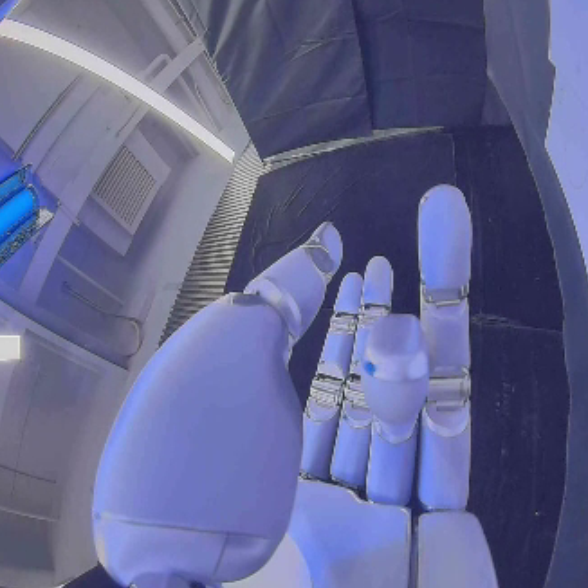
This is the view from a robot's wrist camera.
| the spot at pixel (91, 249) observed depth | 1.32 m |
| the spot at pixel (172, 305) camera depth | 1.27 m |
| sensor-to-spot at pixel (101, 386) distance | 1.21 m |
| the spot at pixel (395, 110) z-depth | 1.04 m |
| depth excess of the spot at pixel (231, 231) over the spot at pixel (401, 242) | 0.46 m |
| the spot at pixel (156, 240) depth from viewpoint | 1.71 m |
